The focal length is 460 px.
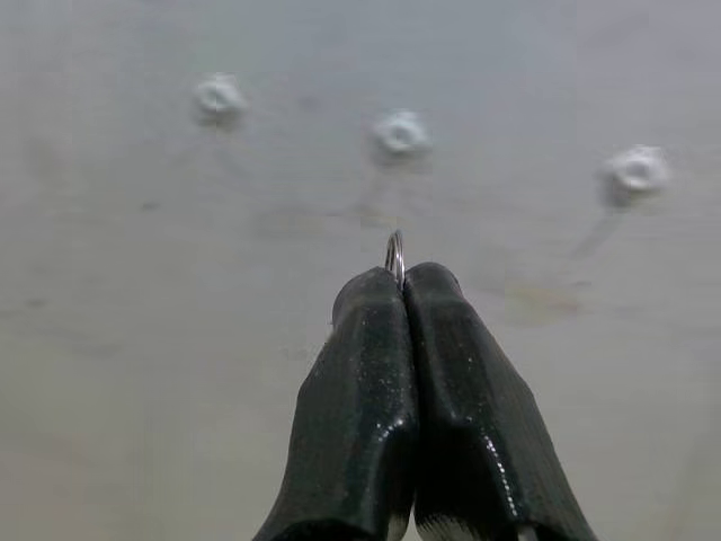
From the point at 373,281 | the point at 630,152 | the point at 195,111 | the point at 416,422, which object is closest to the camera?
the point at 416,422

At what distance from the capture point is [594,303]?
48.7 cm

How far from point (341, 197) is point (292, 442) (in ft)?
1.566

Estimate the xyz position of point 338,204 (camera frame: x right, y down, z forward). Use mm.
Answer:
(-23, -70, 529)

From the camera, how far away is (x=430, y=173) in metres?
0.497

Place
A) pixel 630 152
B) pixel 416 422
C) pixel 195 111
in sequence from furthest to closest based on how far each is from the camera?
1. pixel 195 111
2. pixel 630 152
3. pixel 416 422

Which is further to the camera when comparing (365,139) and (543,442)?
(365,139)

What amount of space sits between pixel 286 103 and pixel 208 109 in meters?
0.102

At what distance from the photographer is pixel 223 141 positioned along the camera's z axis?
55.0 cm

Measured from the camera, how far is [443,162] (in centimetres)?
49.2

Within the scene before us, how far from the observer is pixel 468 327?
7.0cm

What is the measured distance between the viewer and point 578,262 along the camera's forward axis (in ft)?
1.582

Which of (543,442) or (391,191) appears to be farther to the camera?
(391,191)

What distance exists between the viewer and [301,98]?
51.6 cm

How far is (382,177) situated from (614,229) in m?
0.249

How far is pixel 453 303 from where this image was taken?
0.075m

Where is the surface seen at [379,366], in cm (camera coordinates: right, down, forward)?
(0.3, 1.4, 6.2)

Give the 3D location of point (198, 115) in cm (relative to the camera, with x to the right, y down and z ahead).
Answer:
(-19.4, -18.2, 55.1)

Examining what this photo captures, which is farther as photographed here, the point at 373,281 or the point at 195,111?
the point at 195,111

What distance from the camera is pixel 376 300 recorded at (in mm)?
76

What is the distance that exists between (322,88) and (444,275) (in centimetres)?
46.6

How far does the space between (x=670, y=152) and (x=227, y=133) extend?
1.566 ft

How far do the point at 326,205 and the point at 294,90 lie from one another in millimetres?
134
